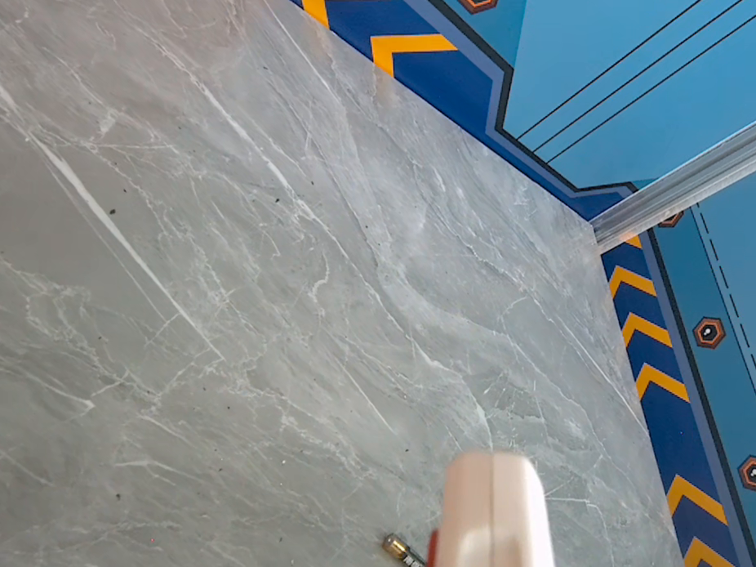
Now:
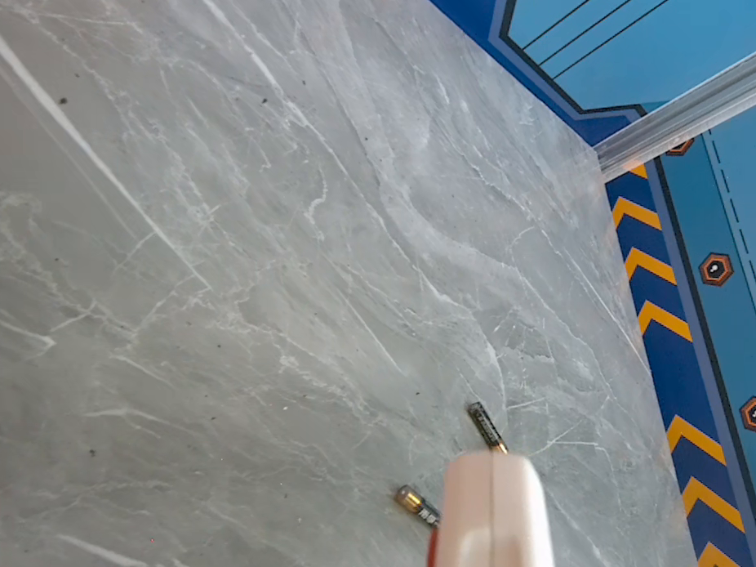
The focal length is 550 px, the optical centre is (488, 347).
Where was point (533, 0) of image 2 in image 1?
[524, 97]
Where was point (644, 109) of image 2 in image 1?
[636, 185]
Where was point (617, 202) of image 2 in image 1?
[614, 271]
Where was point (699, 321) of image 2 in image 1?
[695, 382]
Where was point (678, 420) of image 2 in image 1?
[679, 480]
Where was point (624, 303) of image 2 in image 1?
[621, 366]
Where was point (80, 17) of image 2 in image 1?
[130, 145]
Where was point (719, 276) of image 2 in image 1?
[712, 339]
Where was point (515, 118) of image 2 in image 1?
[510, 199]
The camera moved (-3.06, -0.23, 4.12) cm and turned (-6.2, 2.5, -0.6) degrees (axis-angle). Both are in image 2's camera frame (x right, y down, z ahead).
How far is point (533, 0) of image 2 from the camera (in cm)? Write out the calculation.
Same point in image 1: (524, 97)
Lens distortion: small, but non-square pixels can throw off triangulation
Estimated depth ≈ 59.5 cm
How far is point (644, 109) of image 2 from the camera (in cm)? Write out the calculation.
Same point in image 1: (636, 185)
Lens distortion: small, but non-square pixels can throw off triangulation
Estimated depth ≈ 80.8 cm
